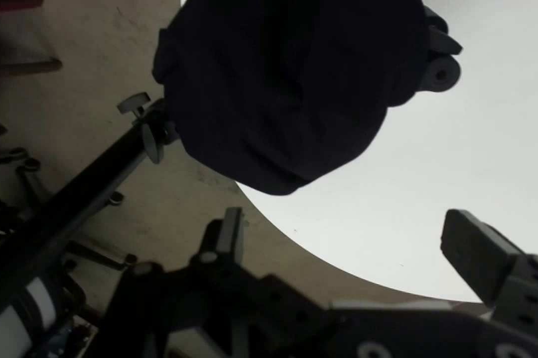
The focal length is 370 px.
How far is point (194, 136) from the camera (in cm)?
28.4
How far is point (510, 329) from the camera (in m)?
0.080
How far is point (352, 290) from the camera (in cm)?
170.8
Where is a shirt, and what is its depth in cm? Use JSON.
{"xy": [282, 94], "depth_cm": 25.0}
